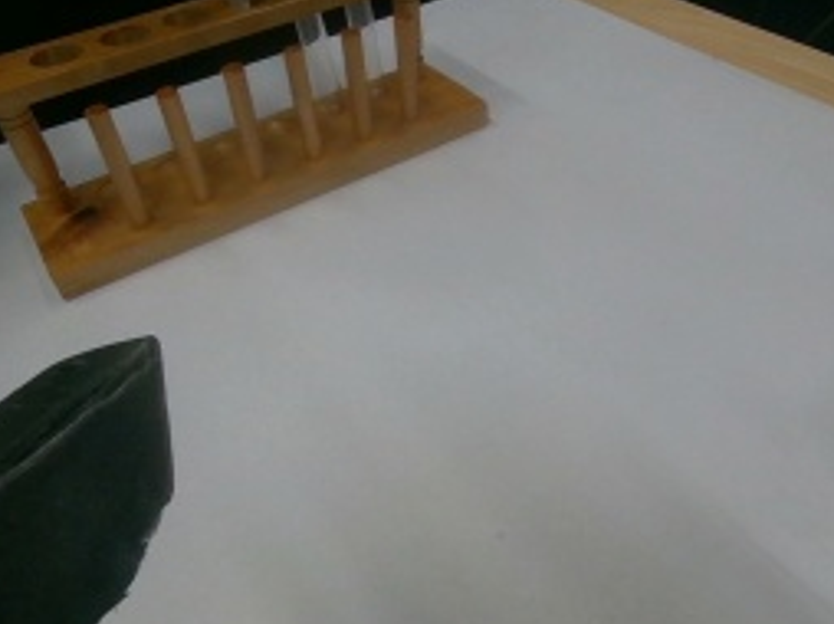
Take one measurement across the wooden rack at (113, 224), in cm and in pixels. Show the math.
Real size ≈ 10.5 cm
Edge pixels: (189, 2), (254, 219)
Size in pixels = √((254 − 189)² + (219 − 2)²) = 227 px
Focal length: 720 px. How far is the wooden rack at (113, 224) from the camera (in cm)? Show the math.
Distance from the camera = focal length × real size ÷ size in pixels = 720 × 10.5 ÷ 227 = 33.3 cm
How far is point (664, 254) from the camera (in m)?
0.322
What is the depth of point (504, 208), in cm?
35.4
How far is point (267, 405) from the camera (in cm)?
27.4
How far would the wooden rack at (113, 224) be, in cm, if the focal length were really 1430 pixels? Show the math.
Distance from the camera = focal length × real size ÷ size in pixels = 1430 × 10.5 ÷ 227 = 66.1 cm
